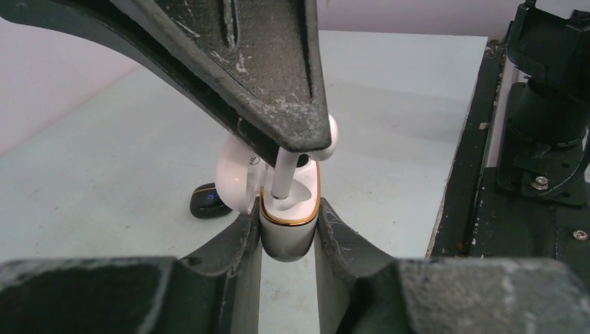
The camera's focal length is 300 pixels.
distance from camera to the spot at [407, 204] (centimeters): 31.3
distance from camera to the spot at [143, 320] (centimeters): 3.4
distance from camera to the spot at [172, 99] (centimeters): 56.5
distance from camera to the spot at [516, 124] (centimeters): 32.9
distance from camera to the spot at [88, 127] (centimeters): 54.9
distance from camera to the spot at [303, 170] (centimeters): 11.9
